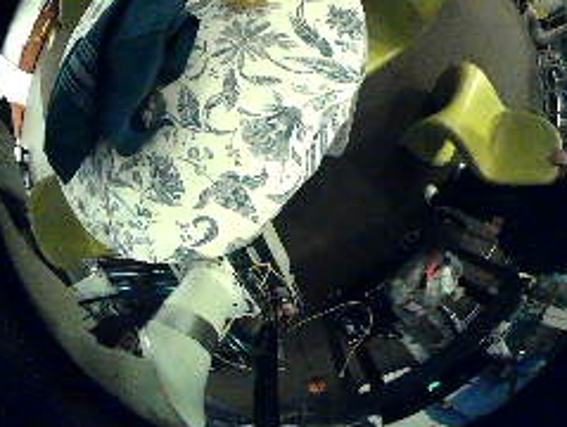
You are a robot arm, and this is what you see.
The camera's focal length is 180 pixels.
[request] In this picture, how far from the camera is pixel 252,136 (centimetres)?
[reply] 23.1 cm
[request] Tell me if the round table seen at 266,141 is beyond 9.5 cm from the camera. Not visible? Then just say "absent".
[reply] yes
